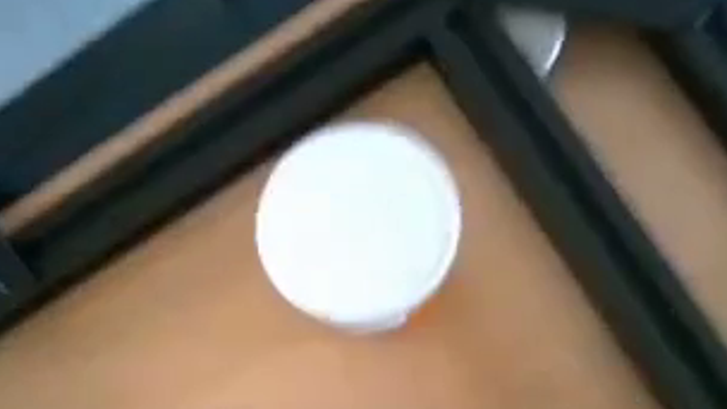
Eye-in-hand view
- Tell me the width of the white-capped orange bottle in the real world. Report lengths in cm. Reply in plain English.
- About 4.5 cm.
- Quick one: depth of the white-capped orange bottle? Report lengths in cm. Reply in plain English.
- About 17.1 cm.
